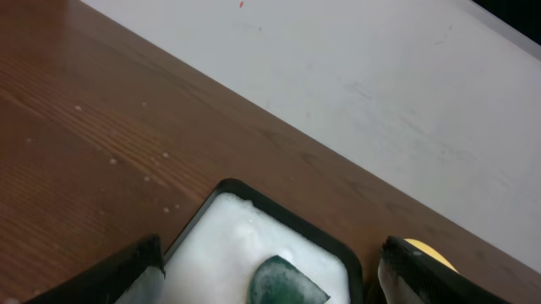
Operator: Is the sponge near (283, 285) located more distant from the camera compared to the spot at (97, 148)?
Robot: Nope
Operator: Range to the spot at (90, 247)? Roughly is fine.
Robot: Approx. 224 mm
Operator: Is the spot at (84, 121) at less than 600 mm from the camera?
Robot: Yep
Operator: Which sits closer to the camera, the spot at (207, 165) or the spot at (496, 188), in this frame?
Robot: The spot at (207, 165)
